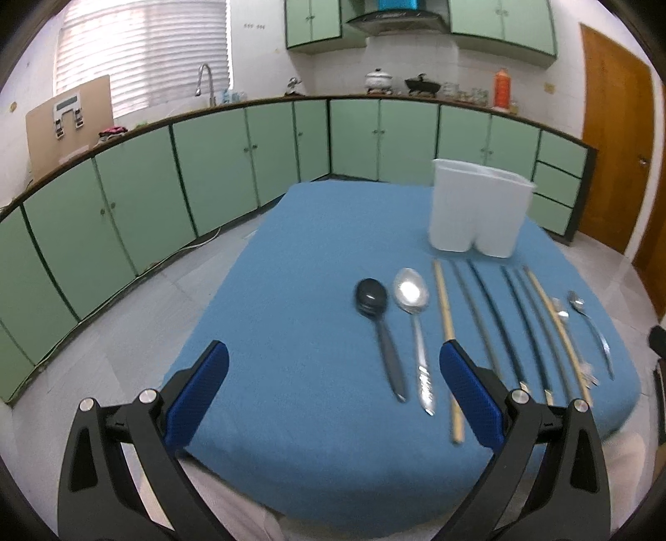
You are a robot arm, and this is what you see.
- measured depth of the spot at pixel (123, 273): 99 centimeters
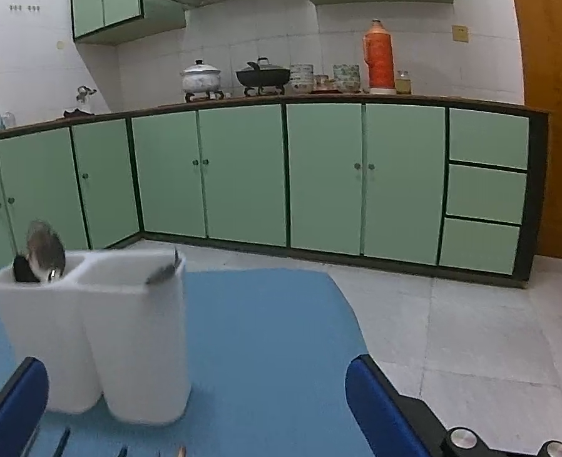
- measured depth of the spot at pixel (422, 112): 148 centimeters
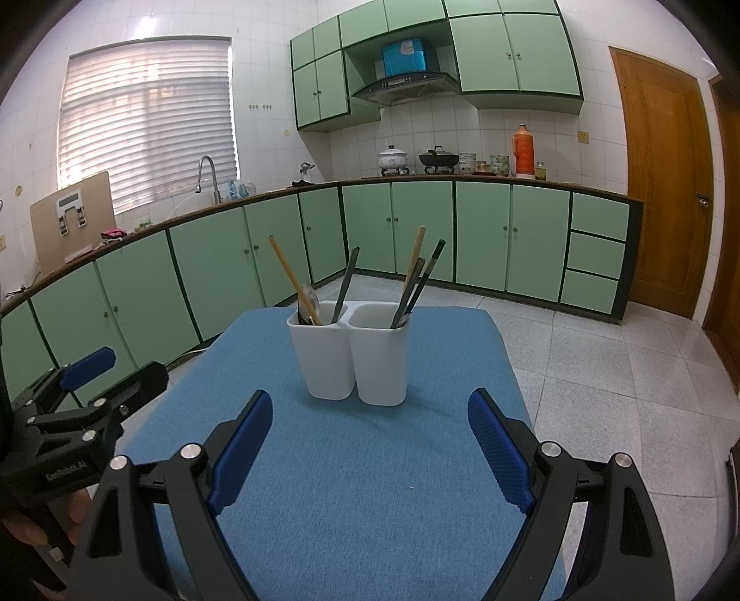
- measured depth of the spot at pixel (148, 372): 11 centimeters
